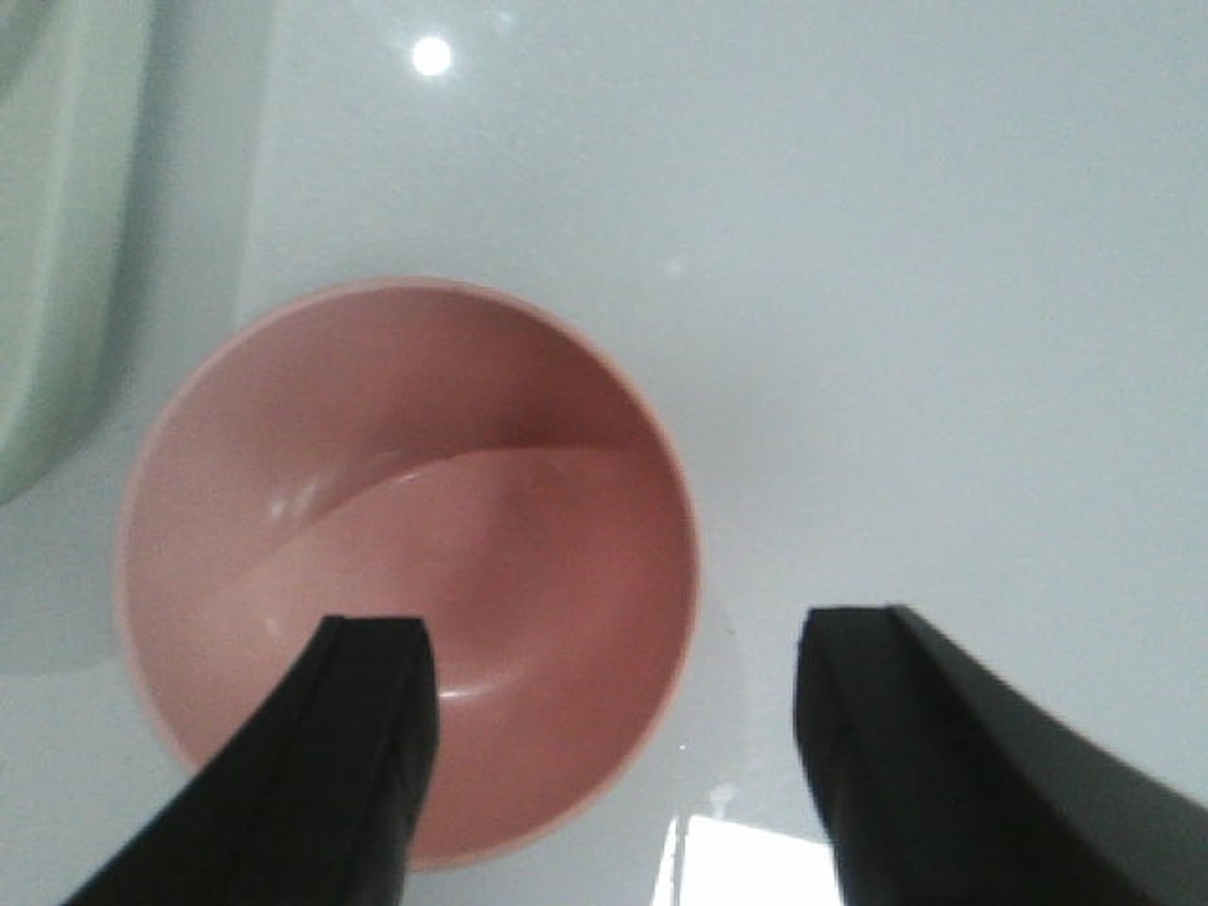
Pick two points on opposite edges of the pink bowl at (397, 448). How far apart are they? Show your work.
True size ~ 13.3 cm
Edges: (146, 440), (675, 675)
Size in the image = sqrt((675 - 146)**2 + (675 - 440)**2) = 579 px
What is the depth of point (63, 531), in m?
0.274
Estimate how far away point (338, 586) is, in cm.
25.5
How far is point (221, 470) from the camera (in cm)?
23.2
